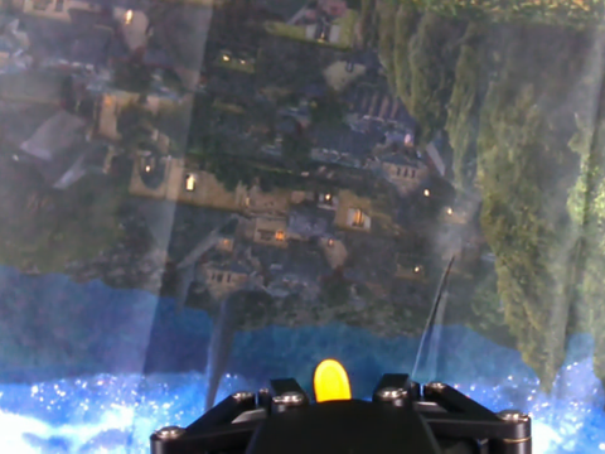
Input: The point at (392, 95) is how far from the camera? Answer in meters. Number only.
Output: 0.29
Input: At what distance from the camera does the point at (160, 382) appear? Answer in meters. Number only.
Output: 0.29
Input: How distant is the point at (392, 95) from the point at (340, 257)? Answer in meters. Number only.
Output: 0.09
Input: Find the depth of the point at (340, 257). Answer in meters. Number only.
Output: 0.28
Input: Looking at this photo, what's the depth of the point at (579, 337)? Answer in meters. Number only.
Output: 0.28
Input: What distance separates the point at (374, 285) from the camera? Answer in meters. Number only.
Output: 0.28
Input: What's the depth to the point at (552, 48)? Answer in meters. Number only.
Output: 0.28
